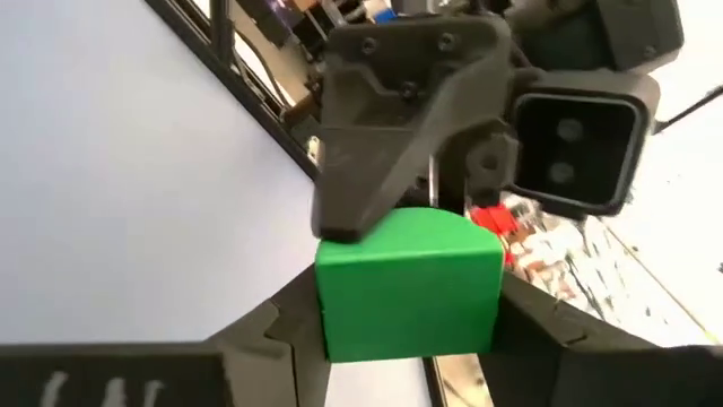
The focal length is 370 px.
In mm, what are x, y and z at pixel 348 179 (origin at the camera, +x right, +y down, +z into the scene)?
(-3, -6, 81)

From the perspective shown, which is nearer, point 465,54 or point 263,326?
point 263,326

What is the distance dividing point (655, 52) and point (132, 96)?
14.39 inches

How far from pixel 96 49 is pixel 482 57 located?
13.32 inches

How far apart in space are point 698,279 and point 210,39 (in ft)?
12.108

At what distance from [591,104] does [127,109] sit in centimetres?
32.9

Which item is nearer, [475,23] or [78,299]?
[475,23]

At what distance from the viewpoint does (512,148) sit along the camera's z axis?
0.137m

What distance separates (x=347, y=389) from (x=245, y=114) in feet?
1.158

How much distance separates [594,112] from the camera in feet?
0.438

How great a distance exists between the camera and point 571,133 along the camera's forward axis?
140mm

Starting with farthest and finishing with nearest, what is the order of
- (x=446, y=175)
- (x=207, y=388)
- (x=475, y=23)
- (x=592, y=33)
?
(x=592, y=33) → (x=446, y=175) → (x=475, y=23) → (x=207, y=388)

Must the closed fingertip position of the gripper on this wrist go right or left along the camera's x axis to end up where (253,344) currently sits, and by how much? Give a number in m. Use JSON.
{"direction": "left", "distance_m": 0.027}

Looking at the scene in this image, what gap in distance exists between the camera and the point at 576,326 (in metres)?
0.062

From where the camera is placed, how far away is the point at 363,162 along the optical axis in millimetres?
84

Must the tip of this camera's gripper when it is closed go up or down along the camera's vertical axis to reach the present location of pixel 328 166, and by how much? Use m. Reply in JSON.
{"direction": "up", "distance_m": 0.027}

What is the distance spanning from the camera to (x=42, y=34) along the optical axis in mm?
266

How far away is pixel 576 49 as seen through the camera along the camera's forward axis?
17.7 cm

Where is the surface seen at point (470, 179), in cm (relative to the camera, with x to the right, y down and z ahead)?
(4.2, -1.0, 14.3)

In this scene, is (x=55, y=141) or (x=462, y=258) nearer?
(x=462, y=258)

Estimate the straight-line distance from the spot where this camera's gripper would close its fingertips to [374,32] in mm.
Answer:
73

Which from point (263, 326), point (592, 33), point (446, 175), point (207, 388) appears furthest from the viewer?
point (592, 33)

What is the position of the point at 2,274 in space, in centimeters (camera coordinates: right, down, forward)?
(-17.4, 3.4, 17.5)

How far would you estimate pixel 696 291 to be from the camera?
9.048 feet

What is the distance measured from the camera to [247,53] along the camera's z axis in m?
0.566

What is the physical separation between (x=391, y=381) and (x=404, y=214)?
0.416 metres

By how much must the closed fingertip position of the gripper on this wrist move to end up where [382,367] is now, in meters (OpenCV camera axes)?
(0.014, 0.182, 0.337)
